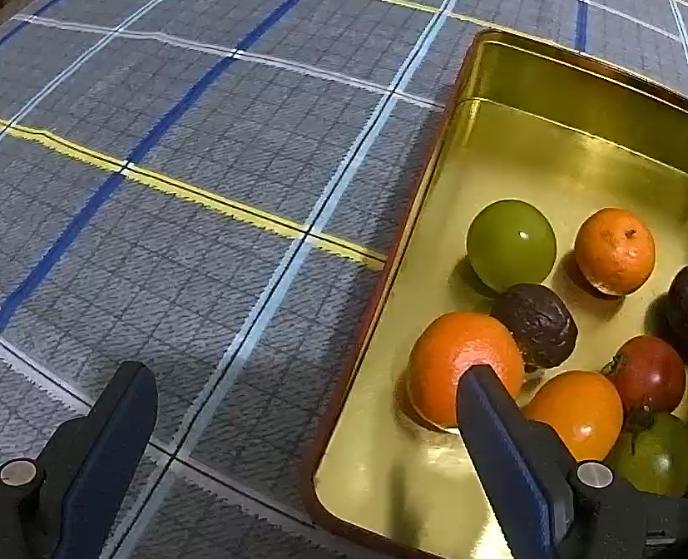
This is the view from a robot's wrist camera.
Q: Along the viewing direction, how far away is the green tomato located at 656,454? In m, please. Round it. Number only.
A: 0.14
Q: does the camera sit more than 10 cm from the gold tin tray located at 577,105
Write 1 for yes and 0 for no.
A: 1
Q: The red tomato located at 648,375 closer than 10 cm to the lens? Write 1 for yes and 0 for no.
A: 0
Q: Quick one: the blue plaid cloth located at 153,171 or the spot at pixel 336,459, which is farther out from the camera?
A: blue plaid cloth located at 153,171
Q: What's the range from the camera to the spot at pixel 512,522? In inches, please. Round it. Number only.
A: 3
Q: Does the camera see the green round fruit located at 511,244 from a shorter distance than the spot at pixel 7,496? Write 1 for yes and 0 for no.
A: 0
